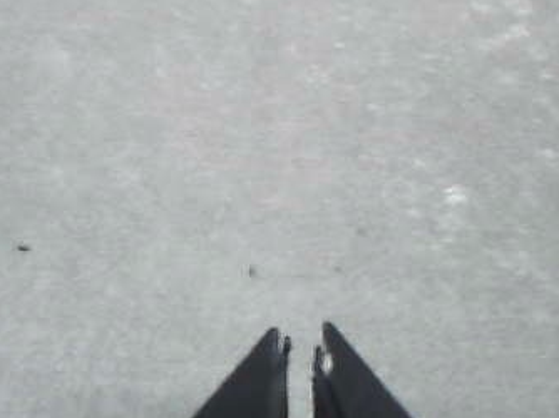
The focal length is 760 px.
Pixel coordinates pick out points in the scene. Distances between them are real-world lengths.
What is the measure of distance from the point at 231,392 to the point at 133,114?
0.689ft

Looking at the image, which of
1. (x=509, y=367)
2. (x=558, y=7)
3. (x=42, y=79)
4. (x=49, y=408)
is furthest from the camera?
(x=558, y=7)

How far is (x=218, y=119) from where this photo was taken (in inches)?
11.86

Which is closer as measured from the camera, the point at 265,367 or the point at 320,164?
the point at 265,367

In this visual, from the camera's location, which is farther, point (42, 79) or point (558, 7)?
point (558, 7)

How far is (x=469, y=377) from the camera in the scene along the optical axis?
0.233 metres

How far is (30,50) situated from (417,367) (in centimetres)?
20.3

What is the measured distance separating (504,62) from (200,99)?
0.474 ft

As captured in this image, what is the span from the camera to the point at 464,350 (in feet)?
0.784

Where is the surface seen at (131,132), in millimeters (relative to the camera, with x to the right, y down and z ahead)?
(-57, -29, 291)

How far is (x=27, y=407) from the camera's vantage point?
0.698 feet

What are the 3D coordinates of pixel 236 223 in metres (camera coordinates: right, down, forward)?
(-0.015, 0.005, 0.265)

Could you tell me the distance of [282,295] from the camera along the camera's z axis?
0.246 meters

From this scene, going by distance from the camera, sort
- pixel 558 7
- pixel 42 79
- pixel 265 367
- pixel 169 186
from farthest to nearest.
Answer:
pixel 558 7 → pixel 42 79 → pixel 169 186 → pixel 265 367

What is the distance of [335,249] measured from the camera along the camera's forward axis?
0.858 feet

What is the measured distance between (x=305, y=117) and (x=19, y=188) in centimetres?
11.3

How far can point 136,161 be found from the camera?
28.1 centimetres

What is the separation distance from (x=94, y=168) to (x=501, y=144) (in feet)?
0.529

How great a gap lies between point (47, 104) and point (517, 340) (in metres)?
0.193

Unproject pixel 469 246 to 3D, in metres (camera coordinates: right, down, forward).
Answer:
(0.067, 0.013, 0.268)

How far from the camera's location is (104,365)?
8.79 inches

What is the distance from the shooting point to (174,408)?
0.710 feet

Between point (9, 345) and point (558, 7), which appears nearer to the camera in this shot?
point (9, 345)
